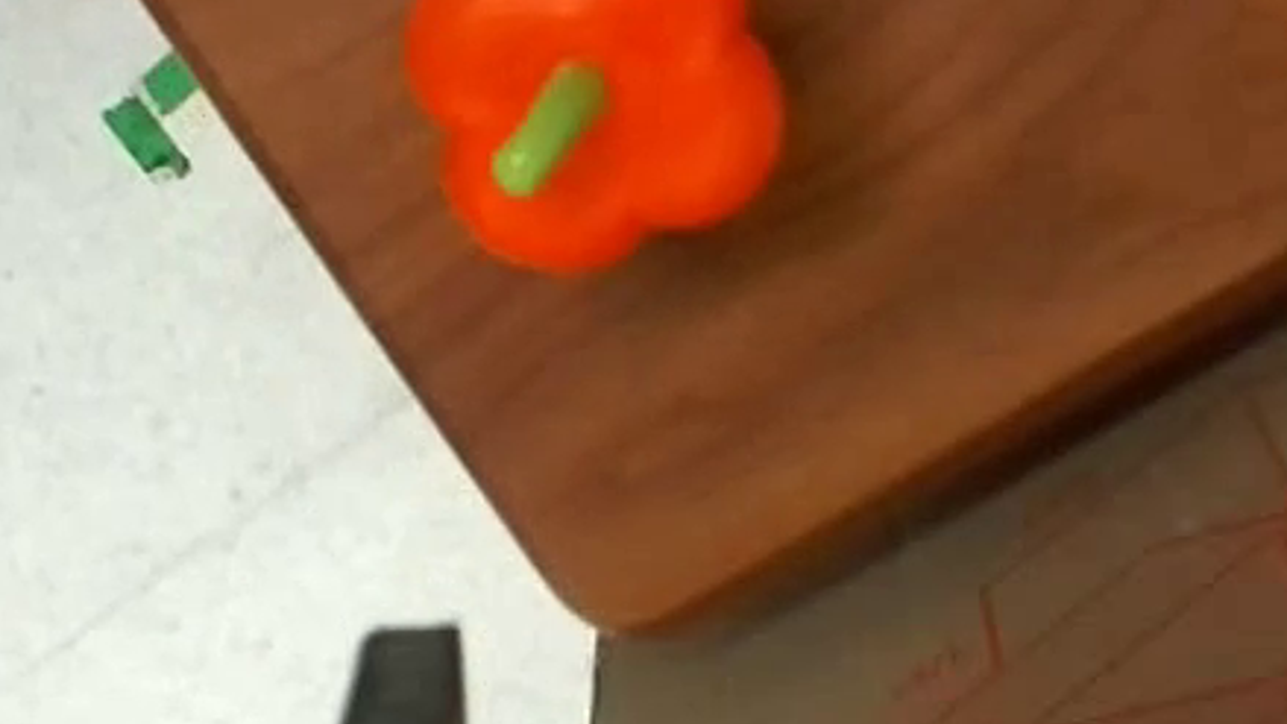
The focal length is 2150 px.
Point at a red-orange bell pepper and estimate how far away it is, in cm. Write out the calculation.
Location: (590, 60)
Opposite edges: (441, 131), (748, 32)
Size in pixels = √((748 - 441)² + (131 - 32)²) = 323 px
Actual size ≈ 4.1 cm
Distance from the camera = focal length × actual size / size in pixels = 2150 × 4.1 / 323 = 27.3 cm
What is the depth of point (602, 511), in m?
0.341
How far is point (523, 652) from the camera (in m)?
1.117
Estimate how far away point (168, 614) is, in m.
1.143
